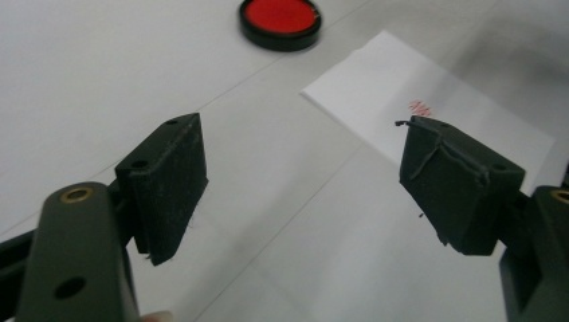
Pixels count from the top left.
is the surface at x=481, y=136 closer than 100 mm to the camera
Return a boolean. false
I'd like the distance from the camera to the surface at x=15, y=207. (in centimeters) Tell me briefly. Relative to the camera, the surface at x=15, y=207 sits at a depth of 14.2 cm.
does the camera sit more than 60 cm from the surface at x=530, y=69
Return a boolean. false
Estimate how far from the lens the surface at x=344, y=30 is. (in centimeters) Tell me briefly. The estimated depth of the surface at x=344, y=30 from the camera is 25.2 cm.
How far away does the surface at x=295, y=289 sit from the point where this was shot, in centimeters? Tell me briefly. Along the camera's viewing axis, the surface at x=295, y=289 is 13.6 cm out.
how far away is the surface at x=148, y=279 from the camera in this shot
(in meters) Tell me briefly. The surface at x=148, y=279 lies at roughly 0.131 m from the camera.
